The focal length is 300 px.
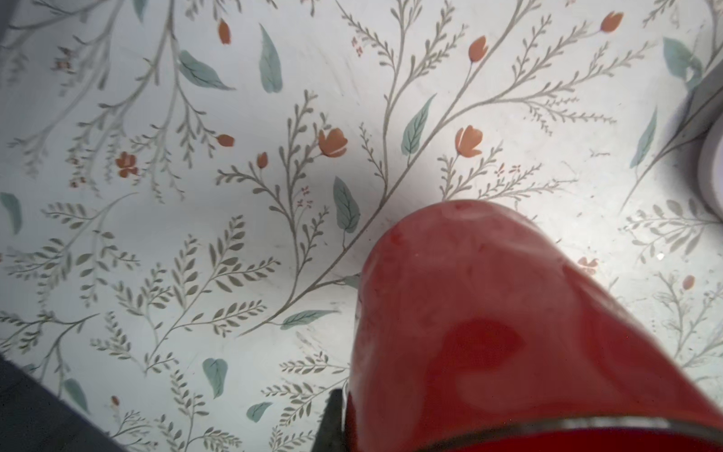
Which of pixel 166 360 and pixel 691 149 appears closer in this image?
pixel 691 149

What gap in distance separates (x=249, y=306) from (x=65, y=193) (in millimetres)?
135

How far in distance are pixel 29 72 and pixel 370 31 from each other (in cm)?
20.0

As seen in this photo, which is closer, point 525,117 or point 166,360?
point 525,117

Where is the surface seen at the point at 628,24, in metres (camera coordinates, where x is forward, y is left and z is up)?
(0.150, -0.127, 0.090)

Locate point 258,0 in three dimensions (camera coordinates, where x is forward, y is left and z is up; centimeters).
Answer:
(15.9, 5.4, 10.9)

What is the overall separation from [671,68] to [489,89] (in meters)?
0.085

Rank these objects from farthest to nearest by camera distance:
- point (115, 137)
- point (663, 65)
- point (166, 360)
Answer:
point (166, 360) → point (115, 137) → point (663, 65)

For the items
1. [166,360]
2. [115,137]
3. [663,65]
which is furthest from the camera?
[166,360]

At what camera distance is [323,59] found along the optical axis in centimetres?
16.3

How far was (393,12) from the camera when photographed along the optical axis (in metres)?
0.156

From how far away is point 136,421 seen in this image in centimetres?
23.0

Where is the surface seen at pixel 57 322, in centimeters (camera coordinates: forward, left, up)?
(21.4, 22.0, -6.5)

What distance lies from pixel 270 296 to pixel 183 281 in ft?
0.196

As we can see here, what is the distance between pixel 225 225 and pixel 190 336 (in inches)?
3.26

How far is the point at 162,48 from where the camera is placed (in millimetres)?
167

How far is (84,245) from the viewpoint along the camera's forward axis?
0.199m

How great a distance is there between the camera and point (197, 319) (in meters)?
0.205

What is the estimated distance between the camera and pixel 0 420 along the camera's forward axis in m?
0.256

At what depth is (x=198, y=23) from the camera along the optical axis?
0.163 m

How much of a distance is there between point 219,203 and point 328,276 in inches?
3.13

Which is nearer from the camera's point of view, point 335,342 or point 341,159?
point 341,159

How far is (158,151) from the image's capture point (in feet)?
0.593
